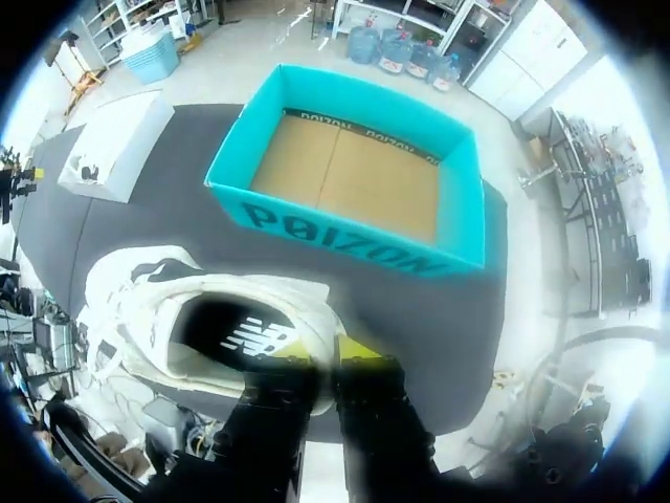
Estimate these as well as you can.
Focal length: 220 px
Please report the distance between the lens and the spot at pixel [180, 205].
0.383 meters
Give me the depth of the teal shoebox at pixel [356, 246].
0.332 meters
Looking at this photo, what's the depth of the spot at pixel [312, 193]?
0.412 meters
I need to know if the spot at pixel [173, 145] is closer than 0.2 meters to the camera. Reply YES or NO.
NO
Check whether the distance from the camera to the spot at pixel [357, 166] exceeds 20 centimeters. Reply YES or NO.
YES
